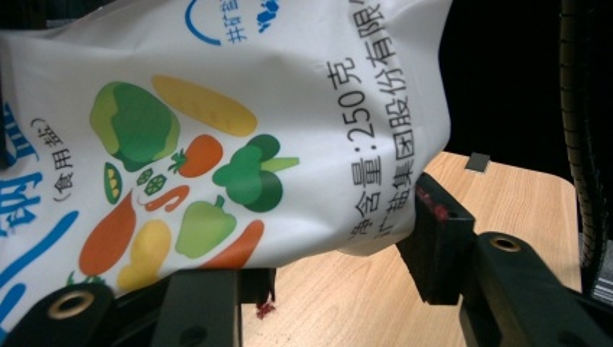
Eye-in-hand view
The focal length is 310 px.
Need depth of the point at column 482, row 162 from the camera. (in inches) Depth: 14.4 in.
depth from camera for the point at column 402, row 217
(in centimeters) That's 7.5 cm.
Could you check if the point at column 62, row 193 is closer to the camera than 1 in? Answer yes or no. No.
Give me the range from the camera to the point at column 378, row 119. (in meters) The camera is 0.066 m from the point at column 378, row 119.
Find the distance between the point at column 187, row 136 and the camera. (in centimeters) I'd estimate 7.1 cm.
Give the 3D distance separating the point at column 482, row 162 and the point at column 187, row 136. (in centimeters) I'd say 37.5 cm.
